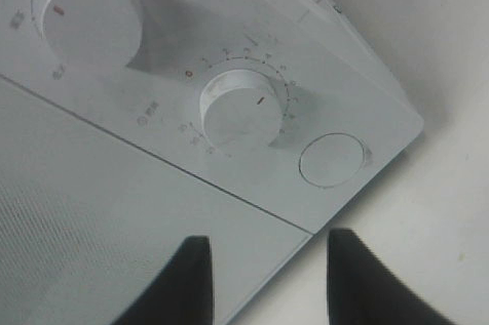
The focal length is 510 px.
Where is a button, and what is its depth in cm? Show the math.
Pixel: (332, 159)
Opposite edges: (309, 182), (353, 138)
Size in the image = √((353 − 309)² + (182 − 138)²) = 62 px
Physical size ≈ 3.4 cm
Depth = focal length × physical size / size in the image = 510 × 3.4 / 62 = 28.0 cm
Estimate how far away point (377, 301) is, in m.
0.093
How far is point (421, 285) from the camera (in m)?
0.244
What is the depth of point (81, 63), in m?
0.204
